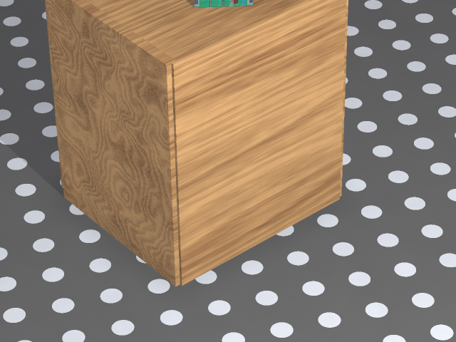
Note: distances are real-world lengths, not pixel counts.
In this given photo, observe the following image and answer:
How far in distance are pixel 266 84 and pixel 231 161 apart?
0.095 metres

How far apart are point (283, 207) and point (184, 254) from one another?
0.484ft

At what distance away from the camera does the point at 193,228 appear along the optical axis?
1.871m

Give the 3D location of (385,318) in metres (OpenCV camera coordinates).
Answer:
(0.173, 0.163, 1.858)

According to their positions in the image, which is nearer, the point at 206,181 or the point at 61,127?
the point at 206,181

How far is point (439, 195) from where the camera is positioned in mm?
2032

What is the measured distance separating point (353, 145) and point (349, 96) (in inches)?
4.27

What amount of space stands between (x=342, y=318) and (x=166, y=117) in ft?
0.998

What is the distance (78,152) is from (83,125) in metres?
0.051

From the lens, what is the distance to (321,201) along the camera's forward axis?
6.585 feet

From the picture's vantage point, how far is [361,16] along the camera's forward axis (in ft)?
7.735

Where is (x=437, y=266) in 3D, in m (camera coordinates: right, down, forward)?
(0.240, 0.109, 1.927)

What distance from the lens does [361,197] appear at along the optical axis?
6.662 ft

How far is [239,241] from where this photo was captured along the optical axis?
1937mm

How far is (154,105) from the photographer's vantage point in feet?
5.828

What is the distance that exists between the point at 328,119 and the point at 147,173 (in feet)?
0.758

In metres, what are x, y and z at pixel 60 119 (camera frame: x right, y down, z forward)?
(-0.195, -0.060, 1.962)

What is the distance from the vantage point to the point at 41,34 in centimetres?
233.1

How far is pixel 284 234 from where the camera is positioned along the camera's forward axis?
77.85 inches
